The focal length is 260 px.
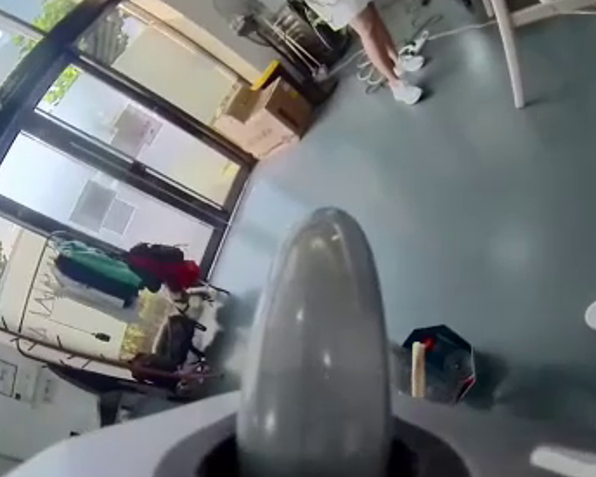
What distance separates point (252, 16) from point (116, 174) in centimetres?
189.8

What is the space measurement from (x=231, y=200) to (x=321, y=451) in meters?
2.88

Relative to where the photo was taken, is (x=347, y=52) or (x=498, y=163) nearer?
(x=498, y=163)

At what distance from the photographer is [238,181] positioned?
2.85 meters

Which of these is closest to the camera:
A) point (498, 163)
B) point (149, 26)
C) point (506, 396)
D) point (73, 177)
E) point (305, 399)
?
point (305, 399)

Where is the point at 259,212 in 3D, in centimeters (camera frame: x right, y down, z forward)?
(-35.3, -23.9, 236.3)

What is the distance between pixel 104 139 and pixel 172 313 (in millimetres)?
1700

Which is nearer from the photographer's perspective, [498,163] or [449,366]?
[449,366]

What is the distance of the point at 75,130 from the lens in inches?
71.68

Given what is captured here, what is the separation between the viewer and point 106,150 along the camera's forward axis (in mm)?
1999

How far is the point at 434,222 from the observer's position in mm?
1068

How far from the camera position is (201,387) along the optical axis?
1.85 m

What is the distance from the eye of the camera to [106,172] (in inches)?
79.21

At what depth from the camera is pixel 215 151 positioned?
106.26 inches

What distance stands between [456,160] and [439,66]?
833 mm

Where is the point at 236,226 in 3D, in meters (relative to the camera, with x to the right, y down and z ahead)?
(-0.626, -0.128, 2.627)

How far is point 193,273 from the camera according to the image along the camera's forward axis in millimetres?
2068

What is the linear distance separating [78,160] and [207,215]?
52.07 inches

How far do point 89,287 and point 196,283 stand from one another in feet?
2.80

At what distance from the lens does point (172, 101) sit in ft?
7.81

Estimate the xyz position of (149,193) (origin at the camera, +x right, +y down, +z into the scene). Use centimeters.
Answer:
(-138.8, -43.9, 225.8)

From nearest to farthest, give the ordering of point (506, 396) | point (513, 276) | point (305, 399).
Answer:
point (305, 399)
point (506, 396)
point (513, 276)

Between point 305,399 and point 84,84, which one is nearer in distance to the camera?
point 305,399
